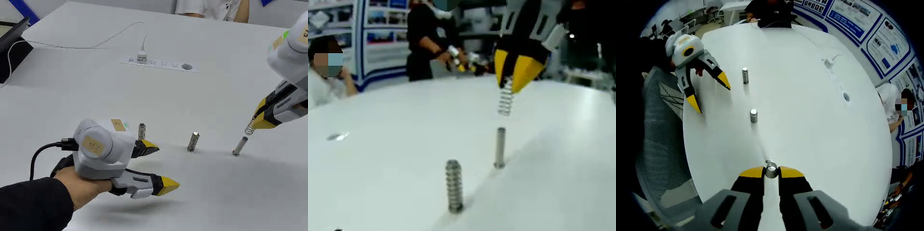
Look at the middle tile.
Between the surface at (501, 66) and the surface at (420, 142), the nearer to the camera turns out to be the surface at (501, 66).
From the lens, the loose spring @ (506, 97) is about 24.0 cm away.
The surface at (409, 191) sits 23.5 cm from the camera.
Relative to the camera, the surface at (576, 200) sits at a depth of 19.9 cm.
